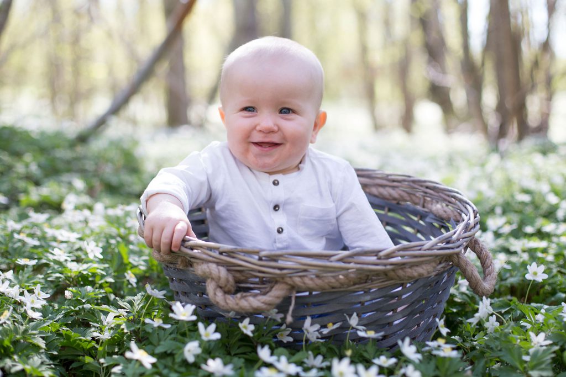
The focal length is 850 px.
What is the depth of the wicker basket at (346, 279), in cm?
87.7
